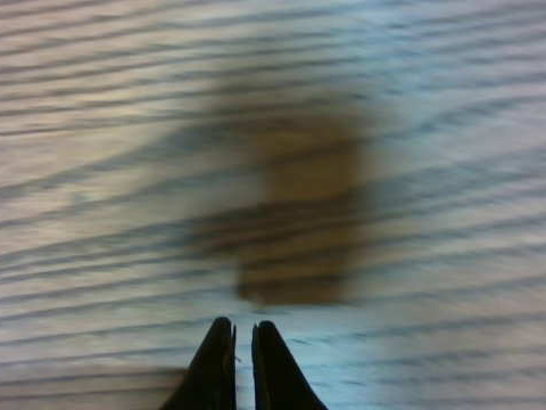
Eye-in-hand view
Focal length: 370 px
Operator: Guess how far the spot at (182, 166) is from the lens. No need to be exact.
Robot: 0.10m.
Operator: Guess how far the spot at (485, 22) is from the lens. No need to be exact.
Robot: 0.09m.
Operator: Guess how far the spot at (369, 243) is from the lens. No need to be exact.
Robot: 0.10m.
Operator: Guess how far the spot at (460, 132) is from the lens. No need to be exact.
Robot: 0.09m.
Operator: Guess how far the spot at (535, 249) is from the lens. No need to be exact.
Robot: 0.10m.
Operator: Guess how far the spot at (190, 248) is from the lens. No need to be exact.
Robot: 0.11m.
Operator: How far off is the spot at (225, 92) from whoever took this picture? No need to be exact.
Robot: 0.10m.
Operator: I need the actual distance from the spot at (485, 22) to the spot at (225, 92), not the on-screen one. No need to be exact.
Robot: 0.07m.
